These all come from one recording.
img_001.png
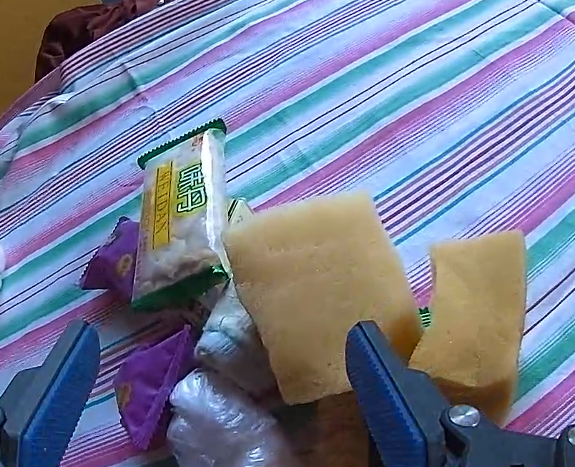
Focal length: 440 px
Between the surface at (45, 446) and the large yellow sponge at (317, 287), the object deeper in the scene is the large yellow sponge at (317, 287).
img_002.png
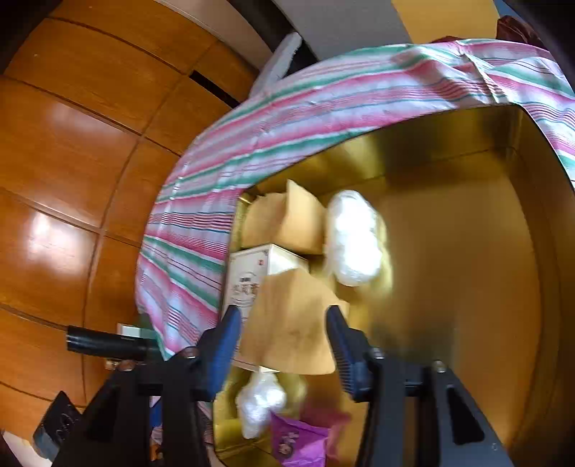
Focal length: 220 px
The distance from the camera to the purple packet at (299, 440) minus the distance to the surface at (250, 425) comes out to -3 cm.
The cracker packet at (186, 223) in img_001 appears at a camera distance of 21 cm.
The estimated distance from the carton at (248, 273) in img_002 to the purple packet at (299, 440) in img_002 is 14 cm.
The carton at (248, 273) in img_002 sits 17 cm from the camera.
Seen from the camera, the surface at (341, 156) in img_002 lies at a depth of 16 cm.
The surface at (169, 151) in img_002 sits 74 cm from the camera.
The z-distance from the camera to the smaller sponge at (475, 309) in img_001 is 13 cm.
